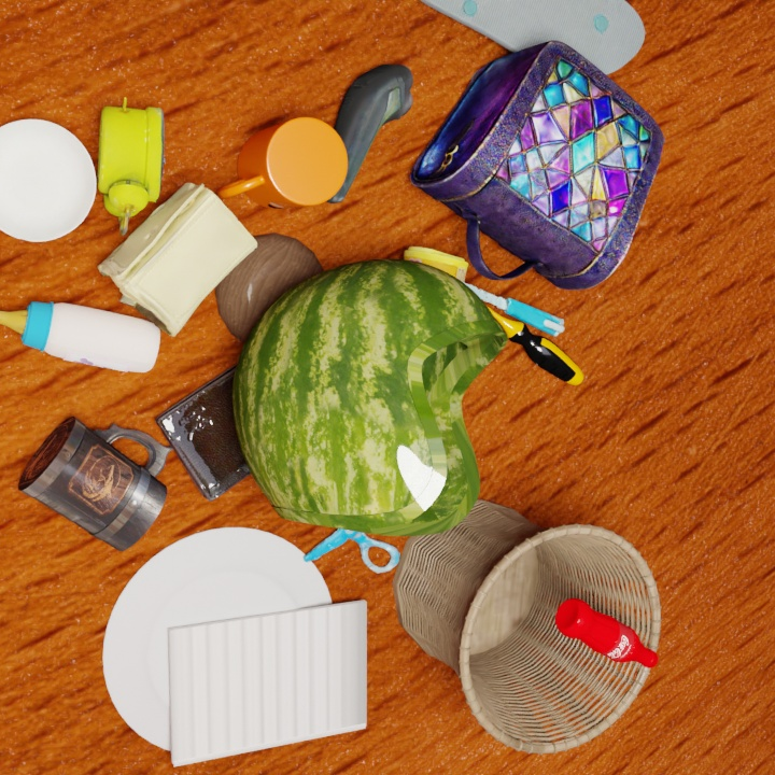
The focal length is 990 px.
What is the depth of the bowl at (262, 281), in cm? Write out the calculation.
Opposite edges: (223, 321), (306, 245)
Actual size parallel to the image plane ≈ 11.1 cm
Size in pixels = sqrt((306 - 223)^2 + (321 - 245)^2) = 113 px
Depth = focal length * actual size / size in pixels = 990 * 11.1 / 113 = 97.2 cm
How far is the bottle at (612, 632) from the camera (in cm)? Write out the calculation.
Opposite edges: (558, 609), (657, 662)
Actual size parallel to the image plane ≈ 10.7 cm
Size in pixels = sqrt((657 - 558)^2 + (662 - 609)^2) = 112 px
Depth = focal length * actual size / size in pixels = 990 * 10.7 / 112 = 94.6 cm
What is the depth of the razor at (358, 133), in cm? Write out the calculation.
Opposite edges: (411, 87), (329, 201)
Actual size parallel to the image plane ≈ 13.8 cm
Size in pixels = sqrt((411 - 329)^2 + (201 - 87)^2) = 140 px
Depth = focal length * actual size / size in pixels = 990 * 13.8 / 140 = 97.6 cm
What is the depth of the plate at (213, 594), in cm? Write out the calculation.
Opposite edges: (115, 707), (292, 543)
Actual size parallel to the image plane ≈ 24.6 cm
Size in pixels = sqrt((292 - 115)^2 + (707 - 543)^2) = 241 px
Depth = focal length * actual size / size in pixels = 990 * 24.6 / 241 = 101.1 cm
